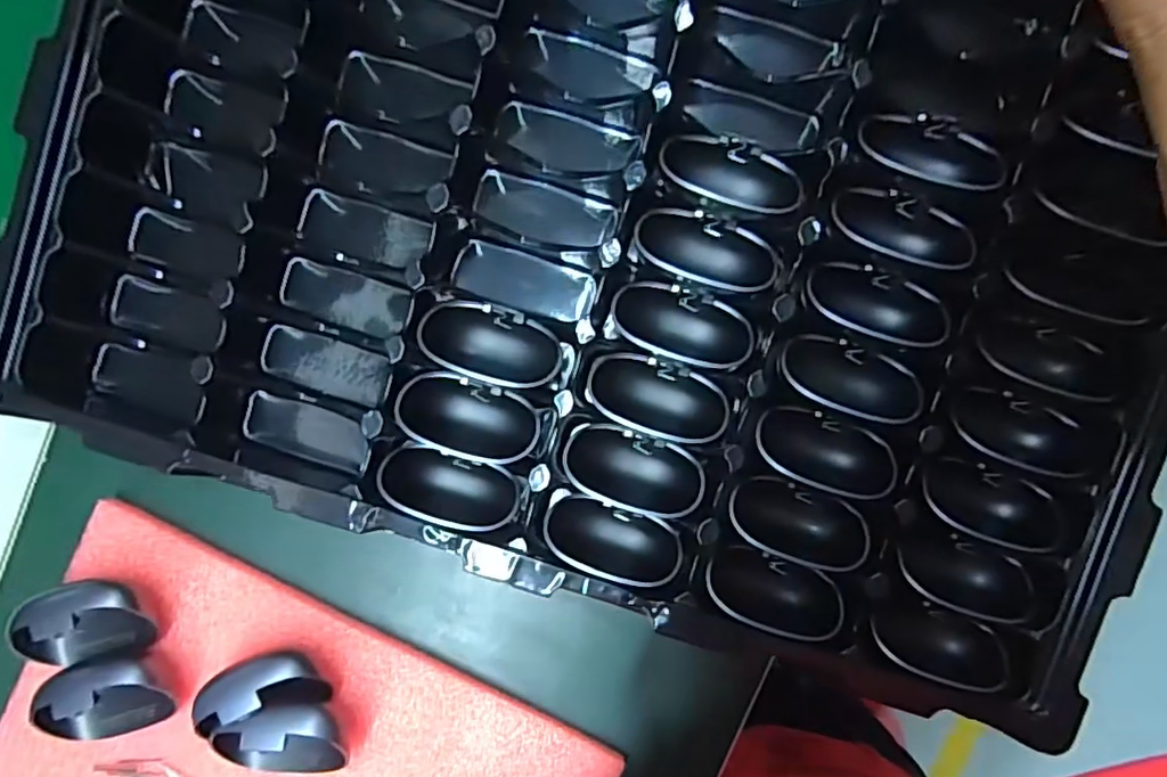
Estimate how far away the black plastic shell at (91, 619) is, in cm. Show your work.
Edge pixels: (11, 646), (156, 624)
True size: about 6.3 cm
Apparent size = sqrt((156 - 11)^2 + (646 - 624)^2) = 147 px
Focal length: about 670 px
Depth = focal length * true size / apparent size = 670 * 6.3 / 147 = 28.7 cm
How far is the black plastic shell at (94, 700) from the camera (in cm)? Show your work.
Edge pixels: (29, 718), (173, 698)
True size: about 6.3 cm
Apparent size = sqrt((173 - 29)^2 + (718 - 698)^2) = 145 px
Depth = focal length * true size / apparent size = 670 * 6.3 / 145 = 29.1 cm
